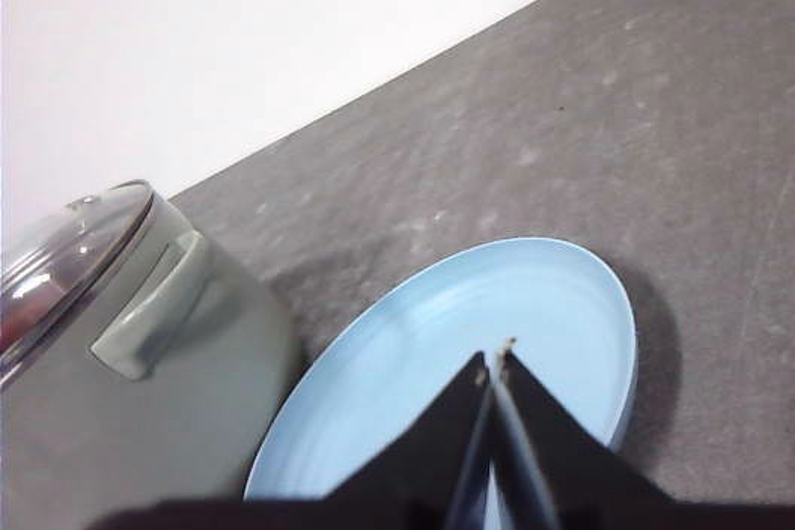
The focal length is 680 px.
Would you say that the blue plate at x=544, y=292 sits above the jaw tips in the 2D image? Yes.
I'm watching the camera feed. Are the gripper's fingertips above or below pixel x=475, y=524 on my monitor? The gripper's fingertips appear above pixel x=475, y=524 in the photo.
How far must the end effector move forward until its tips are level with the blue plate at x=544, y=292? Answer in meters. It's 0.194m.
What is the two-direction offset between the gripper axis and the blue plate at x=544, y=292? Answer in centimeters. Move 2.6cm right and 7.8cm down.
